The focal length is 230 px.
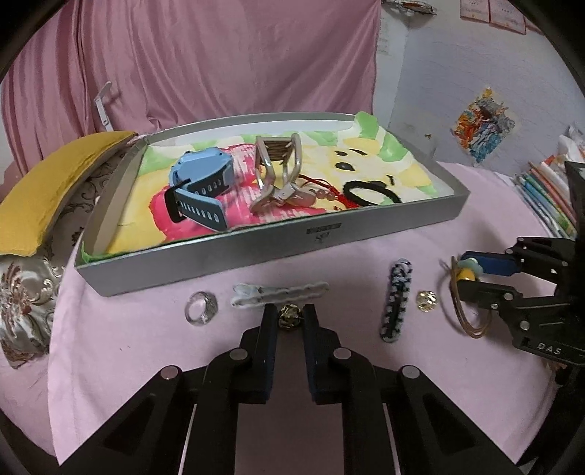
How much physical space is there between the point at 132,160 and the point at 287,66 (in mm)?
1080

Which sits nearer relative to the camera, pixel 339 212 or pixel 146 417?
pixel 146 417

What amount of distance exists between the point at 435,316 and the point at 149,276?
191 millimetres

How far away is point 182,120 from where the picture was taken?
0.98 meters

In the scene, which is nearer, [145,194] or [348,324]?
[348,324]

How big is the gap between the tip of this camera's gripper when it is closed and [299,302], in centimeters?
0.9

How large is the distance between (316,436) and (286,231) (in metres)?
0.11

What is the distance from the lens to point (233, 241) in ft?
0.39

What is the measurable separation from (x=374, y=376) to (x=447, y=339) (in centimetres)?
9.8

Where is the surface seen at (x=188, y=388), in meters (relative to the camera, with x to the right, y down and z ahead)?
(-0.034, 0.046, 0.061)

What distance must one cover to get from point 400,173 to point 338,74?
44.59 inches

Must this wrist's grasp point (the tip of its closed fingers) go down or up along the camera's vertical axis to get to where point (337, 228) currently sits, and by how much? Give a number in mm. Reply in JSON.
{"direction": "up", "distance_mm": 51}

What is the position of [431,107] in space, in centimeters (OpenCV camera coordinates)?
(79.5, -81.7, 86.0)

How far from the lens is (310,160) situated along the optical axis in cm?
24.2

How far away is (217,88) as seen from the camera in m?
0.89

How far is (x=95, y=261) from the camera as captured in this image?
0.314ft

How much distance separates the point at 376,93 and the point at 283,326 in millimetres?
1505

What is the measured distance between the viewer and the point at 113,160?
1.650ft

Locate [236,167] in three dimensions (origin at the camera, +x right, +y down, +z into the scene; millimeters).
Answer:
(-56, -94, 225)

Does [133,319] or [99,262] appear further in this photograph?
[133,319]

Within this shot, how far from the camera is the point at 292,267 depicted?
0.487 ft

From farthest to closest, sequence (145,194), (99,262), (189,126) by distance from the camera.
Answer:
(189,126), (145,194), (99,262)

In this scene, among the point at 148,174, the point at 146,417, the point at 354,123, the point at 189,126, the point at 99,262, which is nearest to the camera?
the point at 146,417

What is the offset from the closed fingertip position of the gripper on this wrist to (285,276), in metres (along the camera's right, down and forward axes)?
(-0.002, -0.021, 0.014)

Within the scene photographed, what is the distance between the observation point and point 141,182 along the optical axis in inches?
8.24

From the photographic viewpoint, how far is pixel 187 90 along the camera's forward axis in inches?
33.49

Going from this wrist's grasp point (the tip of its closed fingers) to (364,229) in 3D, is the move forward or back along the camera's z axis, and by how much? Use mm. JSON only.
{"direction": "forward", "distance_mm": 22}
